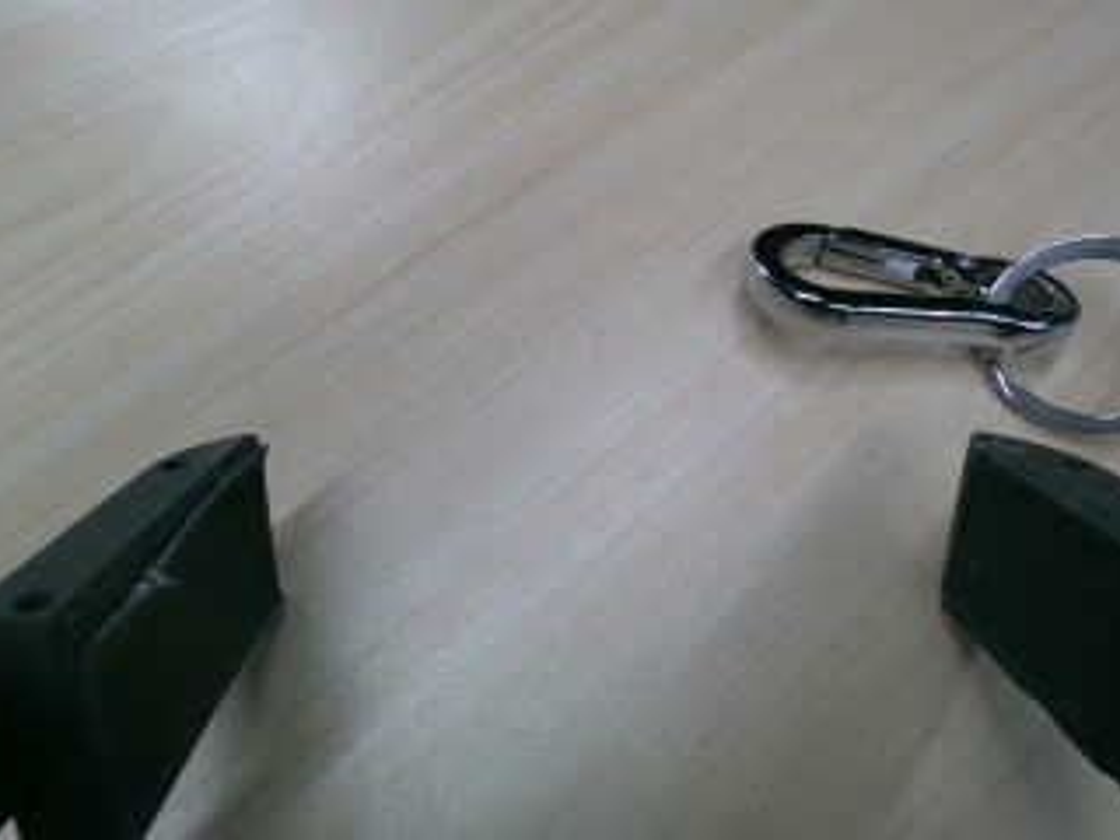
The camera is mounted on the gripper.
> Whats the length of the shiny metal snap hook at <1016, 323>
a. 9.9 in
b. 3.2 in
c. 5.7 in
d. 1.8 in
d
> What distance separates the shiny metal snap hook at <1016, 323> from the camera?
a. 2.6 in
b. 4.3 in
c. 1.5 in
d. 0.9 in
b
